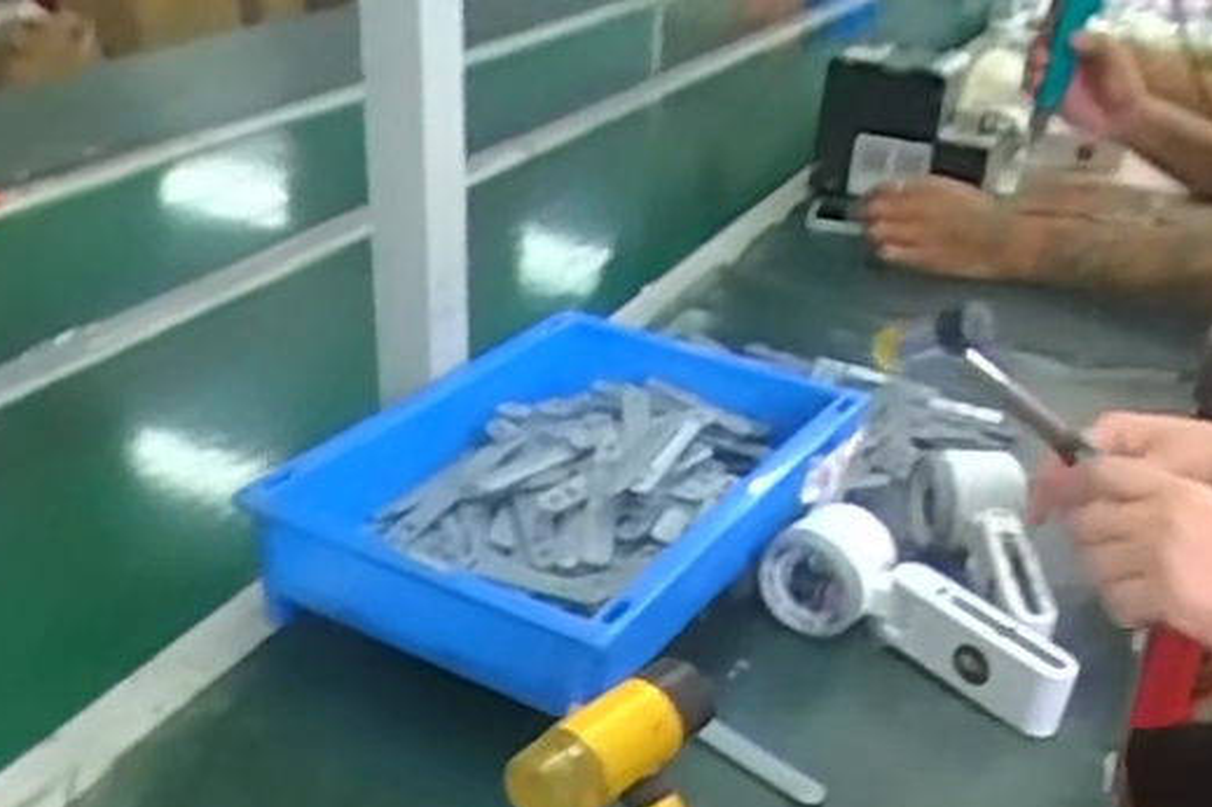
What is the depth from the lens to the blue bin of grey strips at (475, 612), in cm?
76.2
